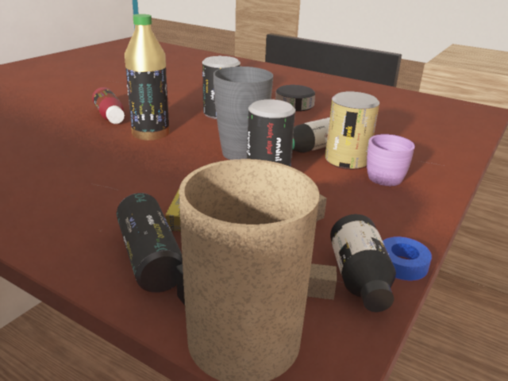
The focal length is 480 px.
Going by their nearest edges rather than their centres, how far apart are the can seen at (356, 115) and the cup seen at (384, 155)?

roughly 0.7cm

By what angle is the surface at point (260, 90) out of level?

roughly 88°

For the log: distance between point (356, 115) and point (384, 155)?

roughly 7.7cm

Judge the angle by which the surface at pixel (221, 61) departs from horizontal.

roughly 1°

